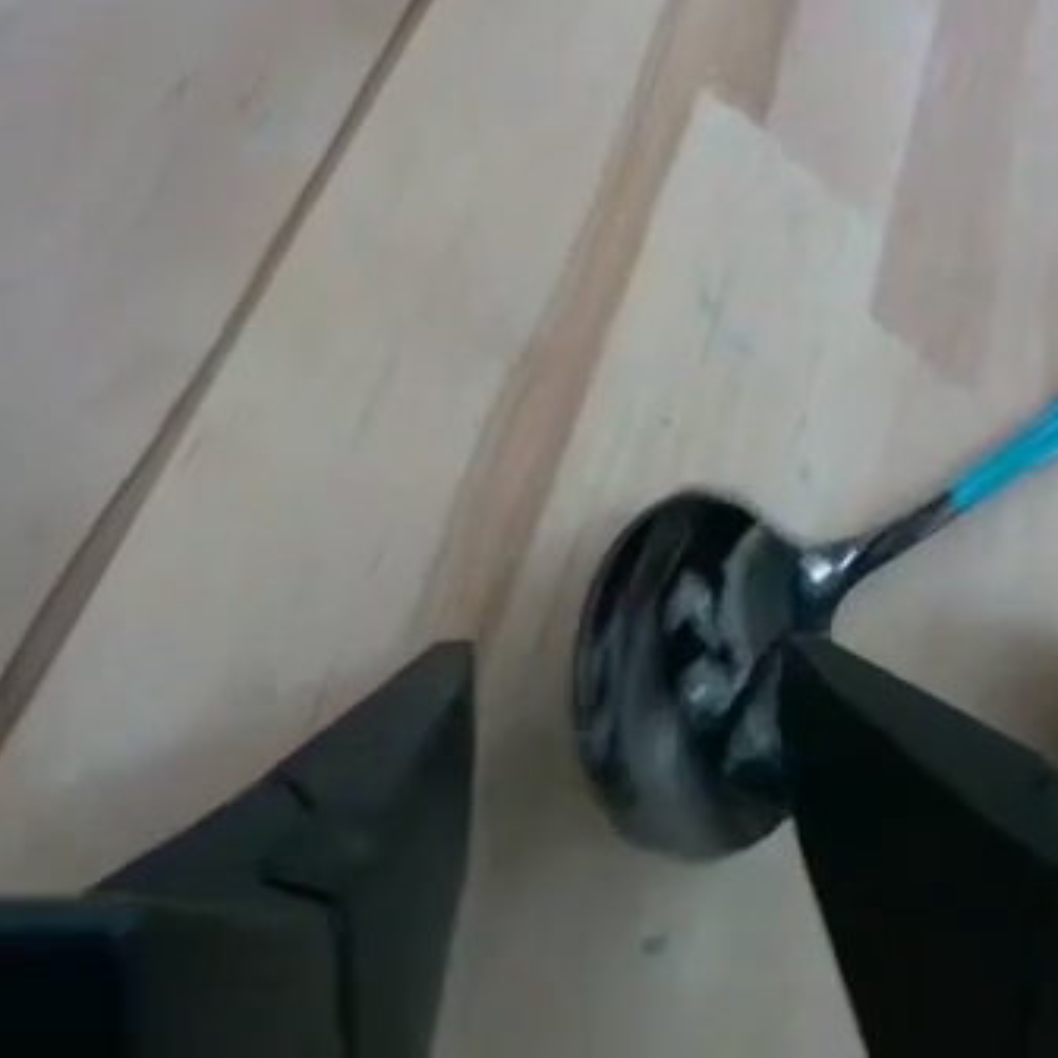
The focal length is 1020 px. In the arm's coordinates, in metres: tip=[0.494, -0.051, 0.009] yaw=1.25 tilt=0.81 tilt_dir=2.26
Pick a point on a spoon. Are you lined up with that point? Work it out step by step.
Spoon: at (703, 681)
Spot straight below the gripper: (632, 679)
Offset right in the image ≈ 0.008 m
Offset up in the image ≈ -0.001 m
Image right, in the arm's axes = (cos(yaw), sin(yaw)) = (cos(1.25), sin(1.25)) = (0.315, 0.949)
Image up, in the arm's axes = (-sin(yaw), cos(yaw)) = (-0.949, 0.315)
Move = offset right × image right + offset up × image up = 0.008 × (0.315, 0.949) + (-0.001) × (-0.949, 0.315) = (0.003, 0.007) m
Target = tip + move = (0.494, -0.051) + (0.003, 0.007) = (0.497, -0.044) m
Length of the move = √(0.003² + 0.007²) = 0.008 m
Lined up (within 0.02 m)? 0.008 < 0.02, so yes
